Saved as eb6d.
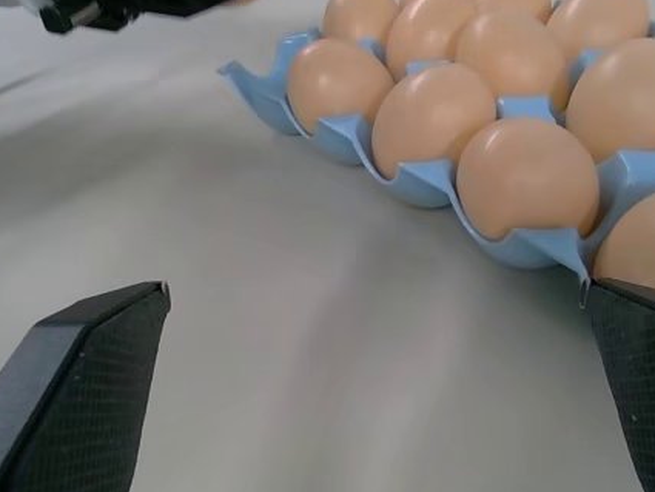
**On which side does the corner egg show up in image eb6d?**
right

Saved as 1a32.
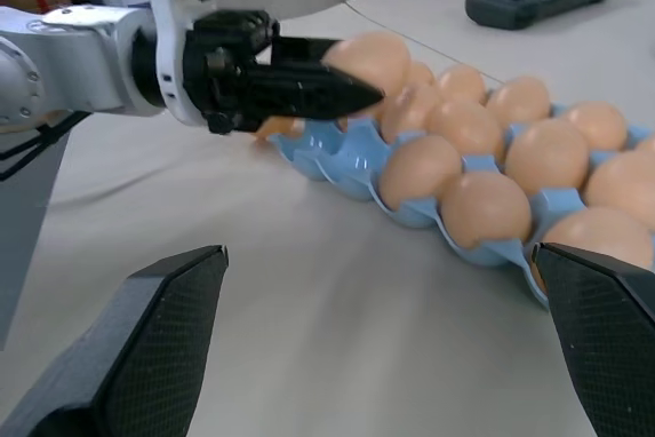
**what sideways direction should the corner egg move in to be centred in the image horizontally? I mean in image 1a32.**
left

